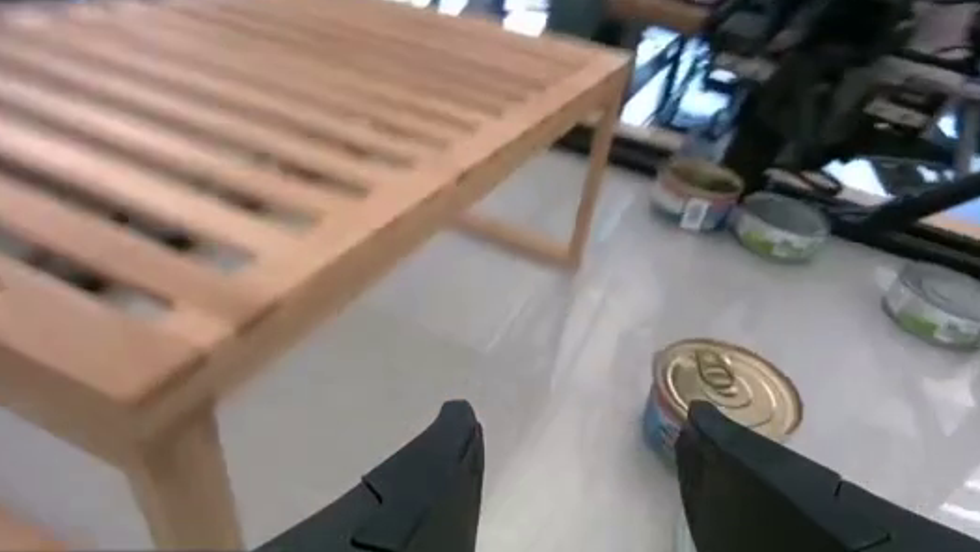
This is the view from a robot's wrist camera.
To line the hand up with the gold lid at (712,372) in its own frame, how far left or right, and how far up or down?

104 mm to the right, 92 mm down

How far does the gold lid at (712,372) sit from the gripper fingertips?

274 mm

